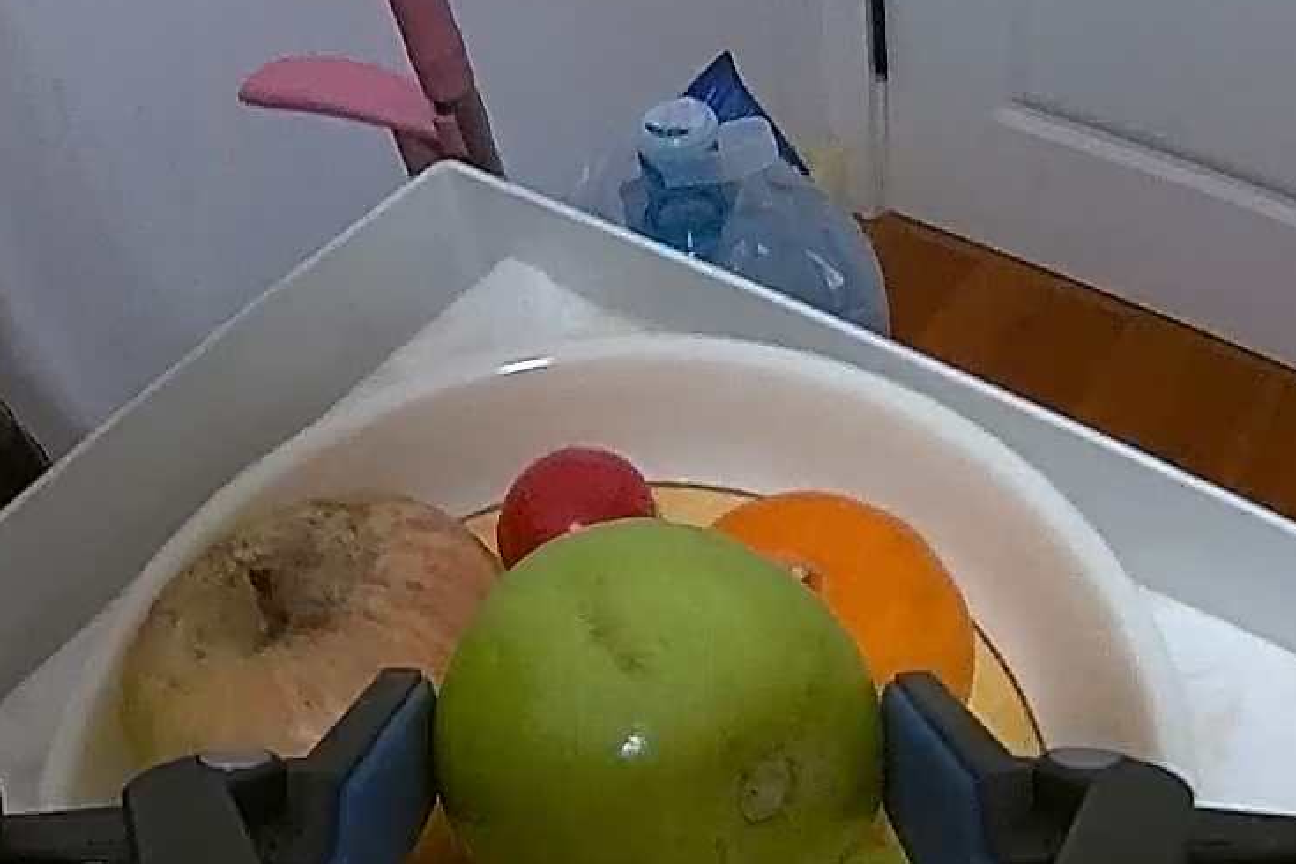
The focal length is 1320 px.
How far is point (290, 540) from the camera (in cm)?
21.0
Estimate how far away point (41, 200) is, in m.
0.73
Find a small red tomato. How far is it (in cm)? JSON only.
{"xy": [566, 491], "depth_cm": 25.4}
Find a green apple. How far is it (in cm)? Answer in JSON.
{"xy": [655, 722], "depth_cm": 11.9}
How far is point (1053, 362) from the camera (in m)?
1.33
